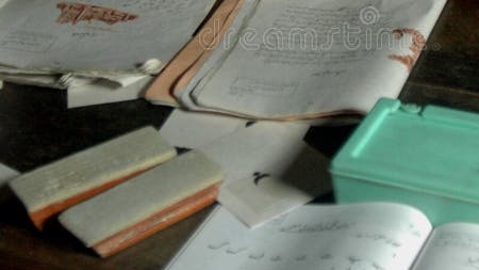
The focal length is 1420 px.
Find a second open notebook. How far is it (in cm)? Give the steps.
Location: (306, 44)
Opposite edges: (148, 89), (442, 8)
Apparent size = sqrt((442 - 148)**2 + (89 - 8)**2) = 305 px
Actual size ~ 30.0 cm
Depth = focal length * actual size / apparent size = 1420 * 30.0 / 305 = 139.7 cm
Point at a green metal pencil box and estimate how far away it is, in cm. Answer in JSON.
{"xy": [447, 164], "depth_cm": 119.5}
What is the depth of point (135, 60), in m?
1.405
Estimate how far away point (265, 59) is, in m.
1.396
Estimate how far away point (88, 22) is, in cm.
147.6
